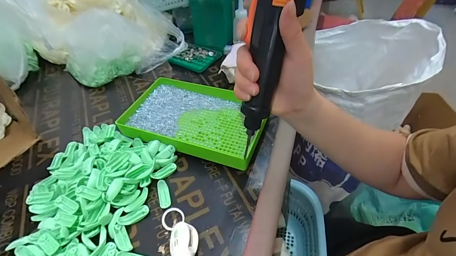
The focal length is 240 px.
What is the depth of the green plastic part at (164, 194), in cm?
35.7
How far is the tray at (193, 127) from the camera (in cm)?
44.9
